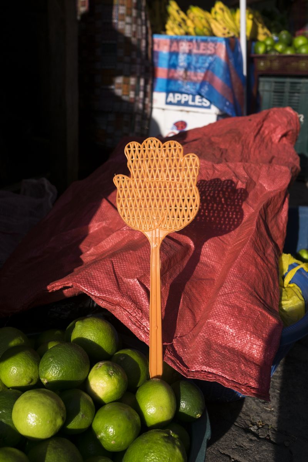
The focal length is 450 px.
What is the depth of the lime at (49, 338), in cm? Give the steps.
Opposite edges: (37, 340), (64, 334)
True size ≈ 4.0 cm
Apparent size = √((64 - 37)² + (340 - 334)²) = 28 px
Depth = focal length · true size / apparent size = 450 · 4.0 / 28 = 64.3 cm
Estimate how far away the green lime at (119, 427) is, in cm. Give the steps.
Opposite edges: (116, 402), (116, 452)
True size ≈ 6.1 cm
Apparent size = 452 - 402 = 50 px
Depth = focal length · true size / apparent size = 450 · 6.1 / 50 = 54.9 cm
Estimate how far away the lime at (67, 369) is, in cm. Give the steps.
Opposite edges: (38, 367), (90, 367)
True size ≈ 6.6 cm
Apparent size = 90 - 38 = 52 px
Depth = focal length · true size / apparent size = 450 · 6.6 / 52 = 57.1 cm
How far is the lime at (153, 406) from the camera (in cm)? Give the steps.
Opposite edges: (153, 378), (153, 427)
True size ≈ 6.3 cm
Apparent size = 427 - 378 = 49 px
Depth = focal length · true size / apparent size = 450 · 6.3 / 49 = 57.9 cm
